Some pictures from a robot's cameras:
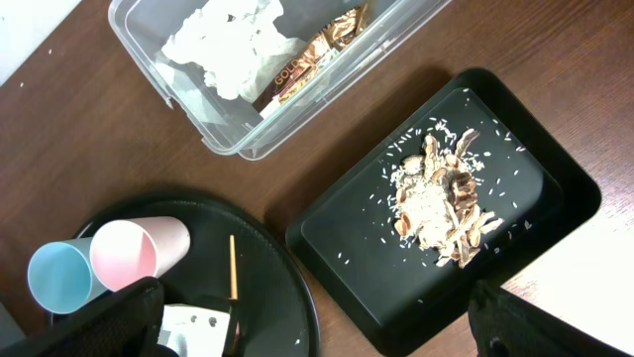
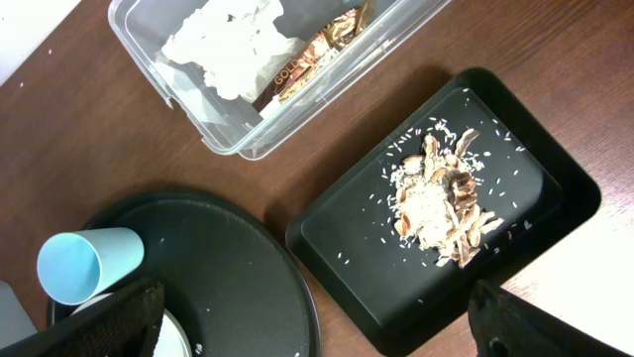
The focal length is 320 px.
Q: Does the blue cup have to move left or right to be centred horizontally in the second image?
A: right
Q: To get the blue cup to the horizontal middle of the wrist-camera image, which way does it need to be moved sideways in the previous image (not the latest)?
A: right
